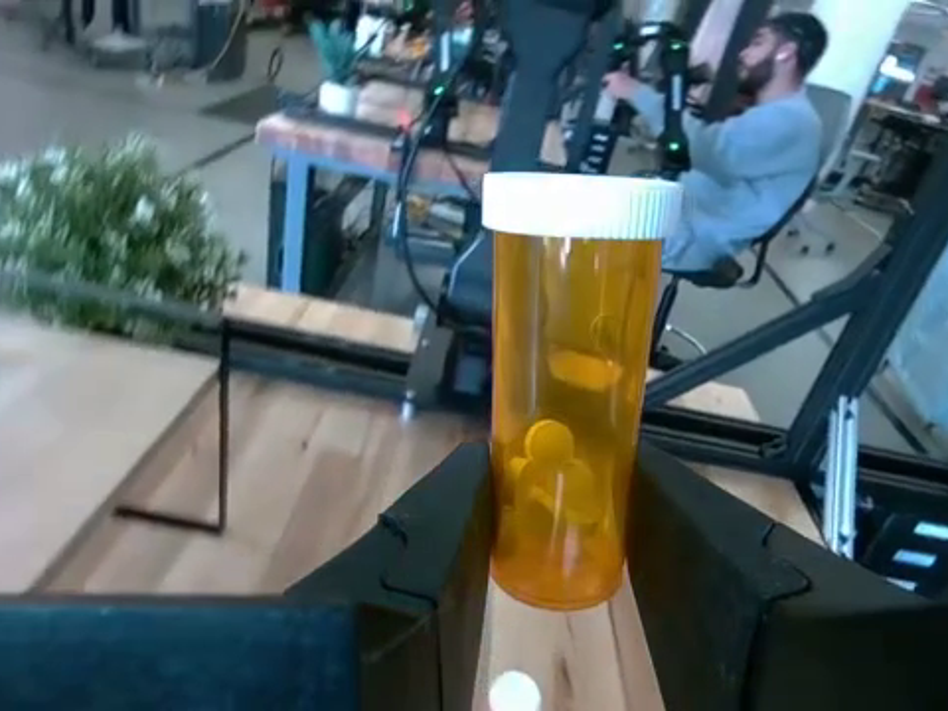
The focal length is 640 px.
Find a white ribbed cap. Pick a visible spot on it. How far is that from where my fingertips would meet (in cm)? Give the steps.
Where the fingertips would meet: pixel (567, 472), depth ≈ 11.0 cm
White ribbed cap: pixel (536, 204), depth ≈ 8.4 cm
Ahead = object depth − fingertip depth = 8.4 − 11.0 = -2.6 cm
Right of the fingertips ≈ -0.6 cm
Down from the fingertips ≈ -4.0 cm
Distance = √(ahead² + right² + down²) = √((-2.6)² + (-0.6)² + (-4.0)²) = 4.8 cm
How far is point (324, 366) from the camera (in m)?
0.66
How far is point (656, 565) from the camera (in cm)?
8.5
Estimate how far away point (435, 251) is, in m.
2.63
